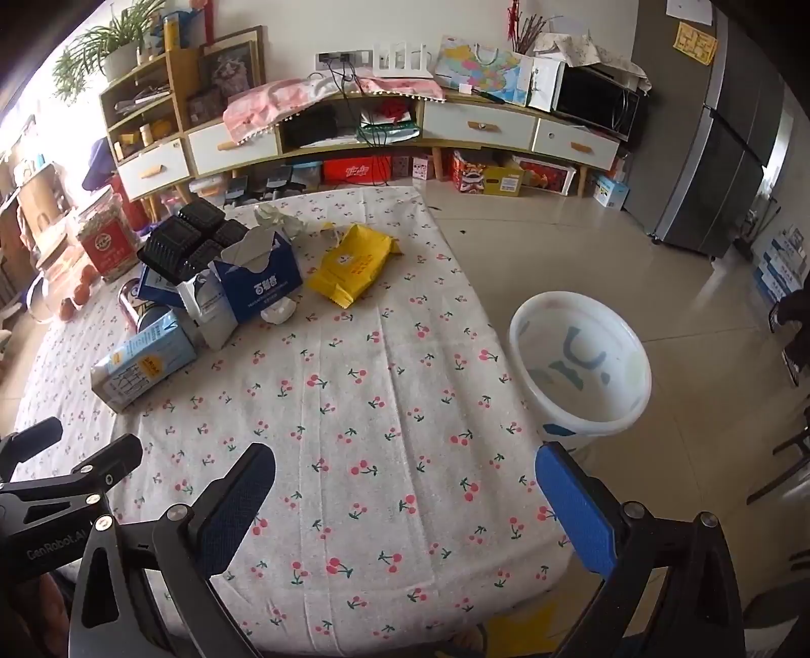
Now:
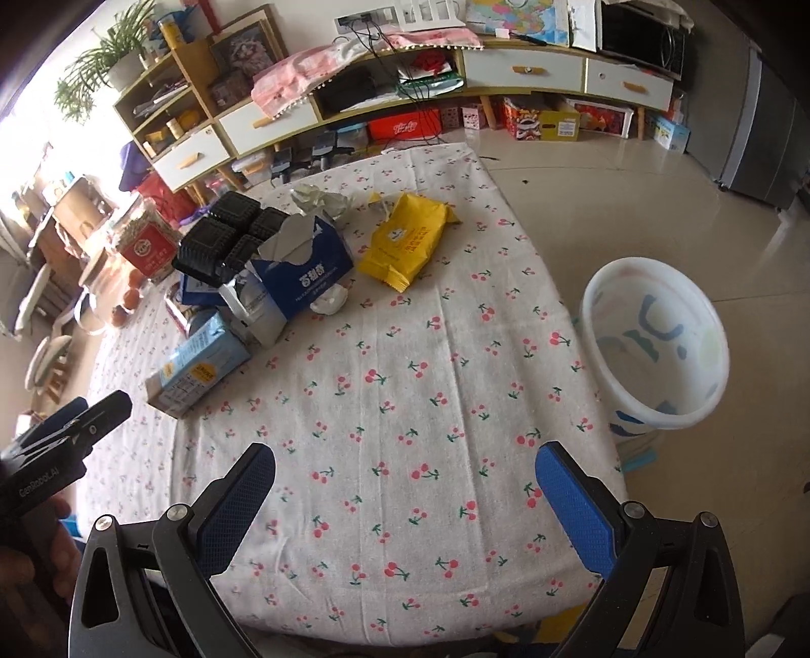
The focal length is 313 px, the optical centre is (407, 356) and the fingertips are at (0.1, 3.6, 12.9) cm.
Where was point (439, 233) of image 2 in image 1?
[383, 261]
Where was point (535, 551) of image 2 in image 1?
[478, 542]
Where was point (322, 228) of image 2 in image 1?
[280, 243]
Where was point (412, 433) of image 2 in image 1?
[351, 432]
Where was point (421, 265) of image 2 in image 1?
[365, 287]
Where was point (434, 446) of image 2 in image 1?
[372, 444]
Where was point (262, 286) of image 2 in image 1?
[221, 287]
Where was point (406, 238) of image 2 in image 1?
[353, 263]
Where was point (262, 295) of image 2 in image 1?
[218, 296]
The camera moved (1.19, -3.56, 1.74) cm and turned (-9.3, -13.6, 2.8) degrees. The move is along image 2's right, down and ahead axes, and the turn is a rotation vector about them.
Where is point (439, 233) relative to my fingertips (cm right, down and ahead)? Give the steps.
Same point in image 1: (383, 261)
Lens distortion: too large to triangulate
Depth ≈ 28.7 cm
Right of the camera ≈ 3.1 cm
Down from the camera ≈ -12.0 cm
Offset = (right, down, depth) − fingertips = (3.1, -12.0, 28.7) − (0.1, 3.6, 12.9) = (3.0, -15.6, 15.8) cm
Between the fingers? no
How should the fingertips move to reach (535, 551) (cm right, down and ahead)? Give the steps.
Same point in image 1: (478, 542)
Lens distortion: too large to triangulate
Depth ≈ 16.6 cm
Right of the camera ≈ 8.6 cm
Down from the camera ≈ 13.0 cm
Offset = (right, down, depth) − fingertips = (8.6, 13.0, 16.6) − (0.1, 3.6, 12.9) = (8.5, 9.4, 3.7) cm
Between the fingers? no
